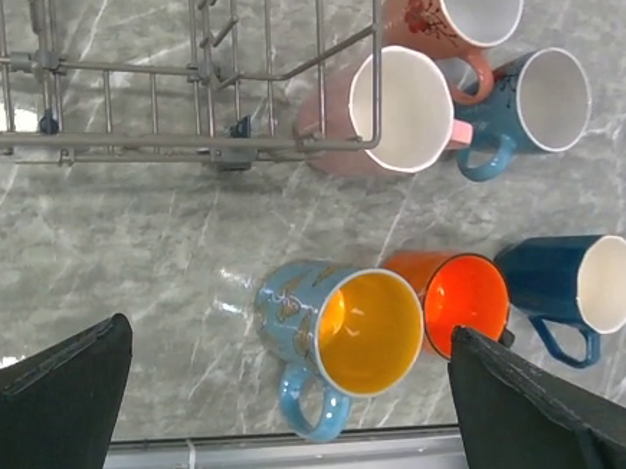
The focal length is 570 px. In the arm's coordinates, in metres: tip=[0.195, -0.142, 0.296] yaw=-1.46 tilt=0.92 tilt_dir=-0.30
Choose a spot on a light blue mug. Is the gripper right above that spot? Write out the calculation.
Light blue mug: pixel (344, 322)
Spot straight below the gripper: (120, 268)
Error right in the image: about 0.160 m
Error up in the image: about -0.044 m
Image right, in the arm's axes = (cos(yaw), sin(yaw)) = (cos(-1.46), sin(-1.46)) = (0.111, -0.994)
Image up, in the arm's axes = (-sin(yaw), cos(yaw)) = (0.994, 0.111)
Move = error right * image right + error up * image up = 0.160 * (0.111, -0.994) + (-0.044) * (0.994, 0.111) = (-0.026, -0.164) m
Target = tip + move = (0.195, -0.142) + (-0.026, -0.164) = (0.169, -0.306) m
Length of the move = sqrt((-0.026)^2 + (-0.164)^2) = 0.166 m
Lined up (within 0.02 m)? 0.166 >= 0.02, so no
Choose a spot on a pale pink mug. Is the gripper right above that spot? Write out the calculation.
Pale pink mug: pixel (420, 127)
Spot straight below the gripper: (120, 268)
Error right in the image: about 0.187 m
Error up in the image: about 0.101 m
Image right, in the arm's axes = (cos(yaw), sin(yaw)) = (cos(-1.46), sin(-1.46)) = (0.111, -0.994)
Image up, in the arm's axes = (-sin(yaw), cos(yaw)) = (0.994, 0.111)
Move = error right * image right + error up * image up = 0.187 * (0.111, -0.994) + 0.101 * (0.994, 0.111) = (0.121, -0.175) m
Target = tip + move = (0.195, -0.142) + (0.121, -0.175) = (0.316, -0.317) m
Length of the move = sqrt(0.121^2 + (-0.175)^2) = 0.213 m
Lined up (within 0.02 m)? 0.213 >= 0.02, so no
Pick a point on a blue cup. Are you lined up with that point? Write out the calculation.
Blue cup: pixel (577, 282)
Spot straight below the gripper: (120, 268)
Error right in the image: about 0.339 m
Error up in the image: about -0.013 m
Image right, in the arm's axes = (cos(yaw), sin(yaw)) = (cos(-1.46), sin(-1.46)) = (0.111, -0.994)
Image up, in the arm's axes = (-sin(yaw), cos(yaw)) = (0.994, 0.111)
Move = error right * image right + error up * image up = 0.339 * (0.111, -0.994) + (-0.013) * (0.994, 0.111) = (0.025, -0.338) m
Target = tip + move = (0.195, -0.142) + (0.025, -0.338) = (0.220, -0.480) m
Length of the move = sqrt(0.025^2 + (-0.338)^2) = 0.339 m
Lined up (within 0.02 m)? 0.339 >= 0.02, so no
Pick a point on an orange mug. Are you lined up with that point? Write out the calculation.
Orange mug: pixel (439, 16)
Spot straight below the gripper: (120, 268)
Error right in the image: about 0.201 m
Error up in the image: about 0.179 m
Image right, in the arm's axes = (cos(yaw), sin(yaw)) = (cos(-1.46), sin(-1.46)) = (0.111, -0.994)
Image up, in the arm's axes = (-sin(yaw), cos(yaw)) = (0.994, 0.111)
Move = error right * image right + error up * image up = 0.201 * (0.111, -0.994) + 0.179 * (0.994, 0.111) = (0.200, -0.180) m
Target = tip + move = (0.195, -0.142) + (0.200, -0.180) = (0.395, -0.322) m
Length of the move = sqrt(0.200^2 + (-0.180)^2) = 0.269 m
Lined up (within 0.02 m)? 0.269 >= 0.02, so no
